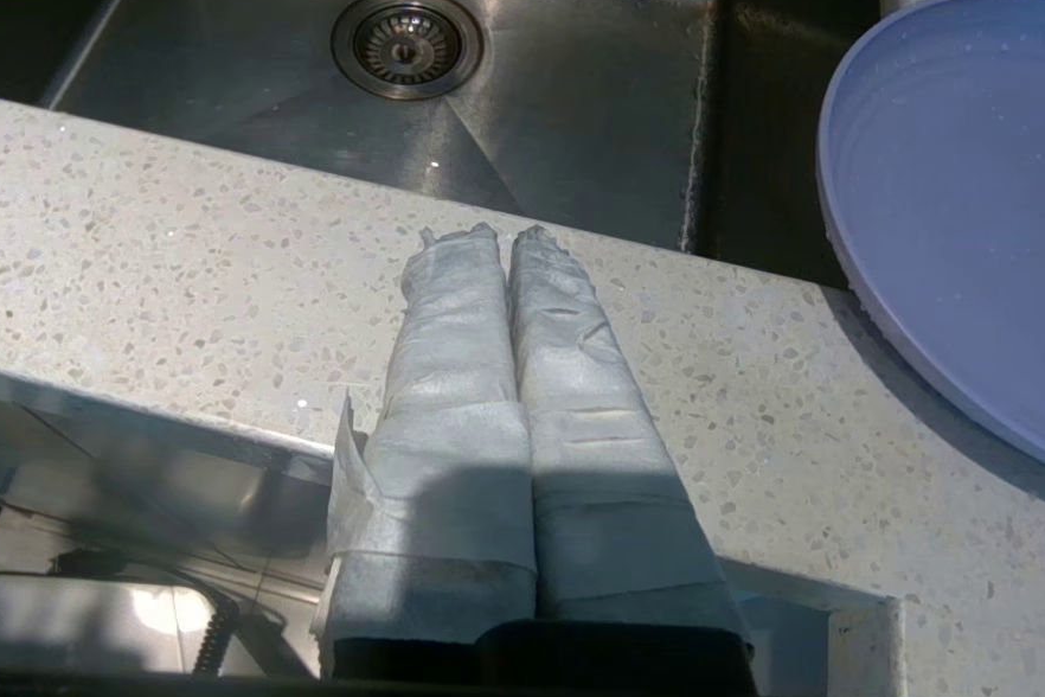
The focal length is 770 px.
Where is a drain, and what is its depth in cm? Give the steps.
Position in the image: (404, 33)
Opposite edges: (332, 43), (480, 43)
Size in pixels = 480 - 332 = 148 px
Real size ≈ 12.2 cm
Distance = focal length * real size / size in pixels = 770 * 12.2 / 148 = 63.5 cm
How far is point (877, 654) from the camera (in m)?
0.209
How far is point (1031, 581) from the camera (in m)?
0.212
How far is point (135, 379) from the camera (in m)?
0.240
